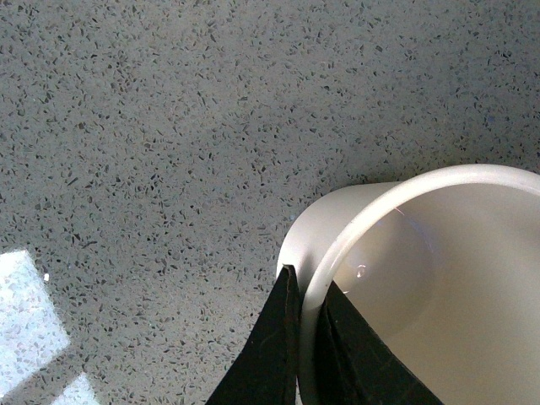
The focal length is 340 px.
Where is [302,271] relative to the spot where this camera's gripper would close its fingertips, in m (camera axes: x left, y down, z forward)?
(0.000, -0.004, -0.011)

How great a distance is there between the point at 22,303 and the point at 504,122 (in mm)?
261

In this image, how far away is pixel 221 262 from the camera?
0.544 feet

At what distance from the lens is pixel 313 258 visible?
86 millimetres

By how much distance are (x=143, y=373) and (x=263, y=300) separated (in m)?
0.068

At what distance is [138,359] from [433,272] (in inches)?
5.91

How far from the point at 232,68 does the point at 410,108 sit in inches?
3.67

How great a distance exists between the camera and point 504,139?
0.585ft

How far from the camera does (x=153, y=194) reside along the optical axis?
0.162 metres

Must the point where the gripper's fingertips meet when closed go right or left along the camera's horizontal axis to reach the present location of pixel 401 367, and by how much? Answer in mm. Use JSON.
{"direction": "right", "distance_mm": 16}

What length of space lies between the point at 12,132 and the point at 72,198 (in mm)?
42

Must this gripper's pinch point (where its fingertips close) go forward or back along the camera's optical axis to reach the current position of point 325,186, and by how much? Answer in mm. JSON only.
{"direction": "forward", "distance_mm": 68}

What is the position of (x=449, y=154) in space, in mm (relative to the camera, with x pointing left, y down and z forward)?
(-95, -28, 176)

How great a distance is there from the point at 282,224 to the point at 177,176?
56mm

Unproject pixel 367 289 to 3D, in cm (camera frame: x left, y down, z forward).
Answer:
(-4.9, 4.1, 16.9)

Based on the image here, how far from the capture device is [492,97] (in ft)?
0.583

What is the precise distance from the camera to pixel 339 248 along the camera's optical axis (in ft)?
0.251

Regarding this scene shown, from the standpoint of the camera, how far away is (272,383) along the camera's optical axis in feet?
0.194

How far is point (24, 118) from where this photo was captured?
0.158 m

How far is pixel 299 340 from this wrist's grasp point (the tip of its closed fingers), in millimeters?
27

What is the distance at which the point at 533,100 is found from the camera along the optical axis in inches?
7.07

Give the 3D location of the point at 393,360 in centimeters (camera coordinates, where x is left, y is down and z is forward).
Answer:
(-2.4, 3.0, 6.6)
